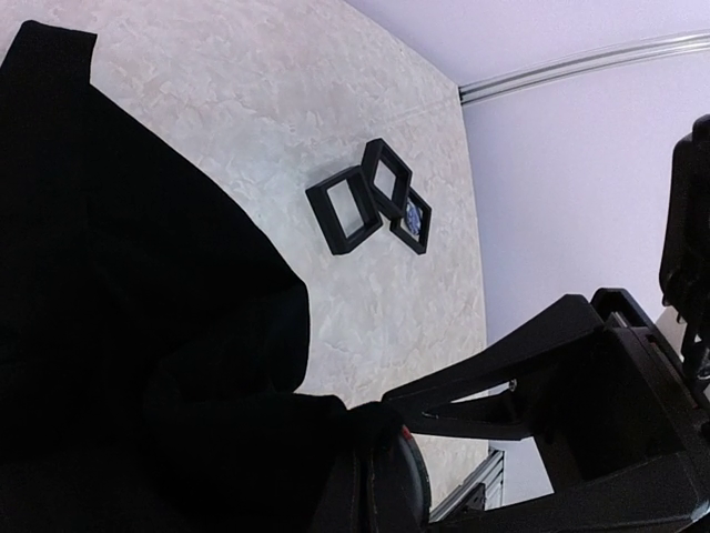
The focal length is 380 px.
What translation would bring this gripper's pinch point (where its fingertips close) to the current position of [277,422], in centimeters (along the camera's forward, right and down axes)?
(2.4, -2.5, -0.1)

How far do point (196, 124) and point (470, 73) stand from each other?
22.63 inches

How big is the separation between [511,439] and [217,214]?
23.8 cm

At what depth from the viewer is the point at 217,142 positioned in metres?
0.286

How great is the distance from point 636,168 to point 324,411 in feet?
2.246

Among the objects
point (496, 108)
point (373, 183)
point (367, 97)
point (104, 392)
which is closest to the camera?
point (104, 392)

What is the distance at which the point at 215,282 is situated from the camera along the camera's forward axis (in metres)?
0.258

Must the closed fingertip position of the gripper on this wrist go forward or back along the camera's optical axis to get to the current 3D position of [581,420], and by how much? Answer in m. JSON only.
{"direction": "forward", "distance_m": 0.025}

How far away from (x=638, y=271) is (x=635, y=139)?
23.0 cm

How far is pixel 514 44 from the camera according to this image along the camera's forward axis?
55.5 cm

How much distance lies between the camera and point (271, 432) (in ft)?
0.391

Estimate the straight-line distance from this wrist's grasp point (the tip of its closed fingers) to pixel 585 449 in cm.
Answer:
8.7

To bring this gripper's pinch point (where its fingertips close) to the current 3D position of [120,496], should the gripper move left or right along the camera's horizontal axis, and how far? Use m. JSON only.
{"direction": "left", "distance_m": 0.135}

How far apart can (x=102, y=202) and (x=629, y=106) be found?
0.764 metres

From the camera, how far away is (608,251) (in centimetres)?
56.7

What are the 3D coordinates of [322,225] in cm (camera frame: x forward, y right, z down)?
(36.4, -3.0, -3.5)

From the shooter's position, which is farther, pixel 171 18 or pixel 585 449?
pixel 171 18

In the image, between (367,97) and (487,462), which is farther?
(487,462)

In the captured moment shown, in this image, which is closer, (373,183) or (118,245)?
(118,245)

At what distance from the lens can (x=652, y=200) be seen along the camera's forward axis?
51.6cm

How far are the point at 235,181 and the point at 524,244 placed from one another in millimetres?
551

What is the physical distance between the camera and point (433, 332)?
505 millimetres

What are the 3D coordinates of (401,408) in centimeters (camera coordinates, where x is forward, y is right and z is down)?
(11.4, 1.4, 4.5)

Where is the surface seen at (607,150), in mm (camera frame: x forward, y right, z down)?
(566, 447, -198)

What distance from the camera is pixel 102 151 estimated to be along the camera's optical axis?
208 millimetres

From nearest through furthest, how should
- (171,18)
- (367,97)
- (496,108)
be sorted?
(171,18), (367,97), (496,108)

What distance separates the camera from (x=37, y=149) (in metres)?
0.170
